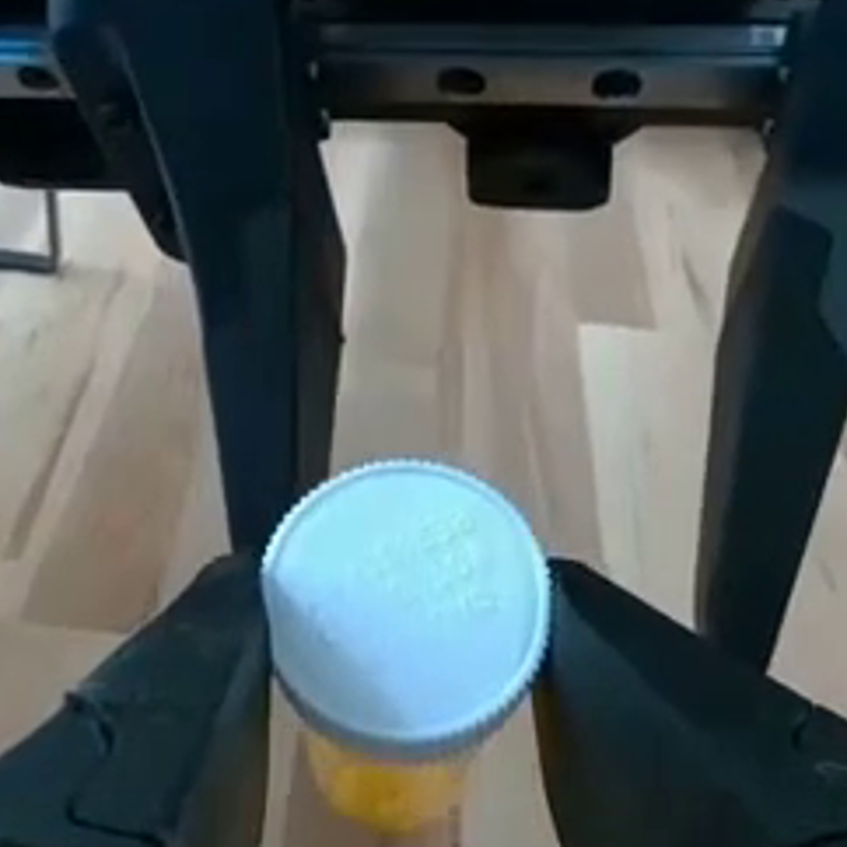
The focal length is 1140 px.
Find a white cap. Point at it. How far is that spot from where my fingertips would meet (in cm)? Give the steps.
Where the fingertips would meet: pixel (420, 617), depth ~ 11.0 cm
White cap: pixel (404, 568), depth ~ 9.8 cm
Forward = object depth - fingertip depth = 9.8 - 11.0 = -1.2 cm
Right of the fingertips ~ -0.2 cm
Down from the fingertips ~ -0.6 cm
Distance = sqrt(forward**2 + right**2 + down**2) = sqrt((-1.2)**2 + (-0.2)**2 + (-0.6)**2) = 1.4 cm
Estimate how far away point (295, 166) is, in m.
0.152
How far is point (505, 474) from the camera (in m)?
0.377
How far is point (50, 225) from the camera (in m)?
0.449
